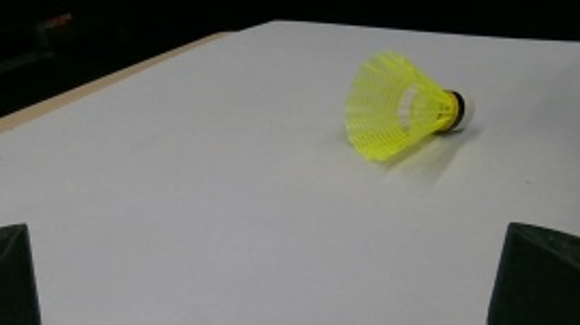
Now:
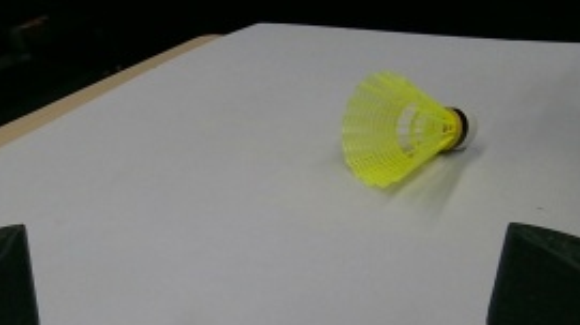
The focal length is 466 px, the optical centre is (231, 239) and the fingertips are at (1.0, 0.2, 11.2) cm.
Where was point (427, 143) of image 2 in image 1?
[426, 123]
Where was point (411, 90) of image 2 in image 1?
[411, 70]
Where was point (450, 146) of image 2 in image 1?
[447, 126]
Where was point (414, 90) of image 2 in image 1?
[413, 70]
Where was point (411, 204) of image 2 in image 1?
[408, 176]
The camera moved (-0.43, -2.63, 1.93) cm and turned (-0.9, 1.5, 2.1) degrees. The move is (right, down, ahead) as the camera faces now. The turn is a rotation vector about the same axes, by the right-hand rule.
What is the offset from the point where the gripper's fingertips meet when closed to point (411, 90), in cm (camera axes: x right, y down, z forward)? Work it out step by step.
Match in image 1: (411, 70)
Lens distortion: small
With the camera's turn undone = (411, 70) rotated by (0.9, -1.5, -2.1) degrees = (392, 57)
Disparity in y = 57 - 90 = -33 px
Pixels from centre = 57 - 239 = -182 px
Depth = (focal length · move down - pixels from centre · move ahead) / disparity = (466 · (-2.63) - (-182) · 1.93) / (-33) = (-1225.58 - (-351.26)) / (-33) = -874.32 / (-33) = 26.5 cm
Right of the camera ≈ 10.4 cm
Down from the camera ≈ -8.6 cm
From the fingertips = (right, down, depth) - fingertips = (10.4, -8.6, 26.5) - (1.0, 0.2, 11.2) = (9.4, -8.8, 15.3) cm
Would closing now pinch that exact spot? no
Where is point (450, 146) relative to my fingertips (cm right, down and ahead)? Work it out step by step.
Match in image 1: (447, 126)
Lens distortion: small
With the camera's turn undone = (447, 126) rotated by (0.9, -1.5, -2.1) degrees = (429, 112)
Disparity in y = 112 - 146 = -34 px
Pixels from centre = 112 - 239 = -127 px
Depth = (focal length · move down - pixels from centre · move ahead) / disparity = (466 · (-2.63) - (-127) · 1.93) / (-34) = (-1225.58 - (-245.11)) / (-34) = -980.47 / (-34) = 28.8 cm
Right of the camera = (x - centre x) · depth / focal length = (450 - 231) · 28.8 / 466 = 13.5 cm
Down from the camera = (y - centre y) · depth / focal length = (146 - 239) · 28.8 / 466 = -5.7 cm
From the fingertips = (right, down, depth) - fingertips = (13.5, -5.7, 28.8) - (1.0, 0.2, 11.2) = (12.5, -5.9, 17.6) cm
Would closing now pinch that exact spot? no
